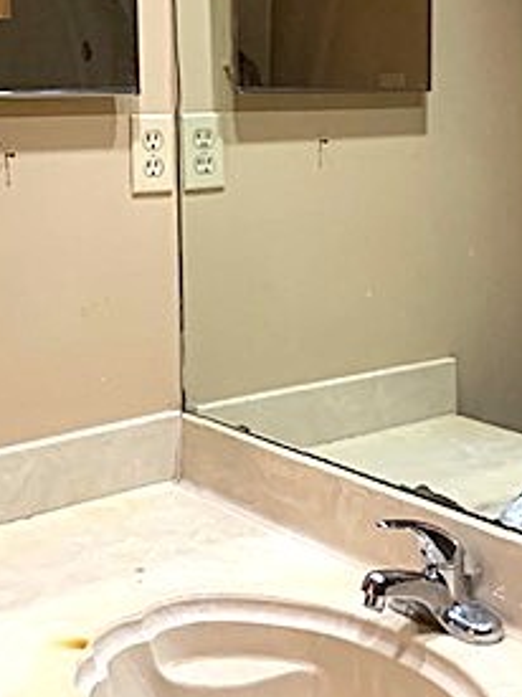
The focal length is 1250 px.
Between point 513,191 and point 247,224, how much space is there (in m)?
0.46

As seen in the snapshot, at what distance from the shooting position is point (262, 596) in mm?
1579

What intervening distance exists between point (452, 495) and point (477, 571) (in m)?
0.14

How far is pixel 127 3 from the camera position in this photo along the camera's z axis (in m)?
1.84

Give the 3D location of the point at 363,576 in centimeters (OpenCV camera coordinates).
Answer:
(13, 28, 162)

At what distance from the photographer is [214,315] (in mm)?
1982

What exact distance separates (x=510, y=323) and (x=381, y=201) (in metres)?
0.29

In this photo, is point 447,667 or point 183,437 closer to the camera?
point 447,667

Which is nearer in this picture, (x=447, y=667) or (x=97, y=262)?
(x=447, y=667)

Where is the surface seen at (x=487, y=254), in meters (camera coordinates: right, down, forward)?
(0.32, -0.13, 1.73)

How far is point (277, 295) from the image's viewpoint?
1.95 m

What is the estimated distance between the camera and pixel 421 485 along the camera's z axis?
1.65 m

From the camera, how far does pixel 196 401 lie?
2.00 meters

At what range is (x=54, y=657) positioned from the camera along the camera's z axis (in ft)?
4.66

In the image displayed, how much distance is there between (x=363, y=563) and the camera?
166 cm

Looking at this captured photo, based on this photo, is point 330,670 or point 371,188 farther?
point 371,188

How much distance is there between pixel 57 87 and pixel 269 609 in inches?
30.7

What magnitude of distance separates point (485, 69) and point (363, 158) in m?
0.26

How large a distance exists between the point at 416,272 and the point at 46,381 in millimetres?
565

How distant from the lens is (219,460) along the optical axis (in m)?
1.93

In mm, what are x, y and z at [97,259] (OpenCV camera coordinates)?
(-245, -134, 1885)
